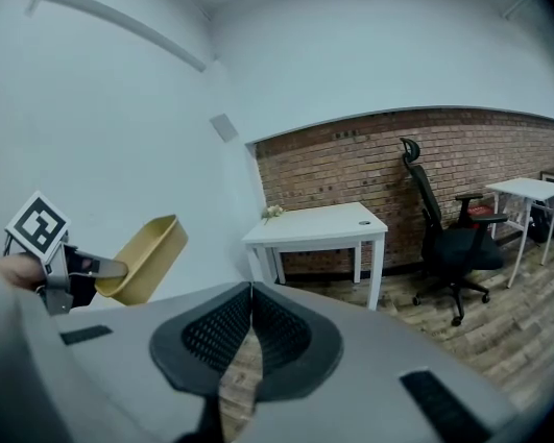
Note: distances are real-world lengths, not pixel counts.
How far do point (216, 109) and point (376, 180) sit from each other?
1.419 meters

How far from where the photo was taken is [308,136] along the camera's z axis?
1218 mm

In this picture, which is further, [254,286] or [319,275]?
[319,275]

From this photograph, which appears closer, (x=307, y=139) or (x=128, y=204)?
(x=128, y=204)

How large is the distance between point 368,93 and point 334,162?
607 millimetres

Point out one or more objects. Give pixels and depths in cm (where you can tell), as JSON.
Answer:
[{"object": "container", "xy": [143, 255]}, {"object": "table", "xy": [318, 226], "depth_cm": 94.2}]

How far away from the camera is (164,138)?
63.4 cm

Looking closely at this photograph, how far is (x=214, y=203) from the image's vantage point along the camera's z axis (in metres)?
1.018

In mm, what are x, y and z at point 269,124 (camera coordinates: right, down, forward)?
(-43, -769, 1120)

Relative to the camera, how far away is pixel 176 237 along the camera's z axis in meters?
0.216

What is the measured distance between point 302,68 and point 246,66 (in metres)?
0.478

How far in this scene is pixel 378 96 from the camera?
0.881 metres

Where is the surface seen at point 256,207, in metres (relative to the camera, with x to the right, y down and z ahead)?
(-0.175, -0.114, 1.315)

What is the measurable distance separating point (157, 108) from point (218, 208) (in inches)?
29.11

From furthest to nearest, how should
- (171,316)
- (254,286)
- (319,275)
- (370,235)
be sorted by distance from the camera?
(319,275) → (370,235) → (254,286) → (171,316)

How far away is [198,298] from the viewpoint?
0.259 ft

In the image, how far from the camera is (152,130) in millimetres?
565

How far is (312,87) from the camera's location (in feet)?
3.138
